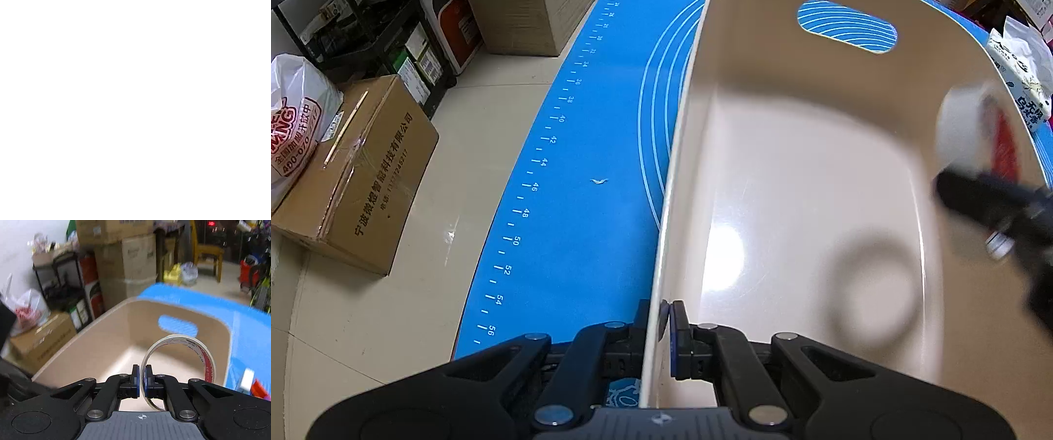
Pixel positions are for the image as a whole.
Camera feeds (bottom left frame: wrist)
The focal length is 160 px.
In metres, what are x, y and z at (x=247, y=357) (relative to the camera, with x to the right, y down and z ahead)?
(0.264, 0.064, 0.298)

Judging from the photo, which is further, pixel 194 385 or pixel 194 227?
pixel 194 227

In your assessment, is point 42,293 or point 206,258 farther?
point 206,258

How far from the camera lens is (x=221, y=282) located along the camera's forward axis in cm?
171.2

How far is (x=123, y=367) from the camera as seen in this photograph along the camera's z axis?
0.317 meters

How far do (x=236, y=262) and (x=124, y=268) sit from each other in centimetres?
262.2

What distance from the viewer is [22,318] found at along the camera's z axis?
77.5 cm

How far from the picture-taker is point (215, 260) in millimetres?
1701

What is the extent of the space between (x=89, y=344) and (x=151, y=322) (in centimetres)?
13.2

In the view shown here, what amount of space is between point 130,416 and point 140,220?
3.447ft

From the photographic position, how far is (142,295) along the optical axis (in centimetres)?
56.4

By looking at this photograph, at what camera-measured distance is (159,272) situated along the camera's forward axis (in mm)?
1246

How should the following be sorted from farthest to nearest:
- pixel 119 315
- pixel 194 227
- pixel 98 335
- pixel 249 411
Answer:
pixel 194 227 → pixel 119 315 → pixel 98 335 → pixel 249 411

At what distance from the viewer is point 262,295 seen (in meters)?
0.495

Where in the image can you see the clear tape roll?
(177,356)

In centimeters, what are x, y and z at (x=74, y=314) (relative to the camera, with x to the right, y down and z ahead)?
(-43.0, -11.2, 103.7)

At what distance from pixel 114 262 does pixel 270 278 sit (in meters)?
0.976

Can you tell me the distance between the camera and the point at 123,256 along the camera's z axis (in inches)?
32.38
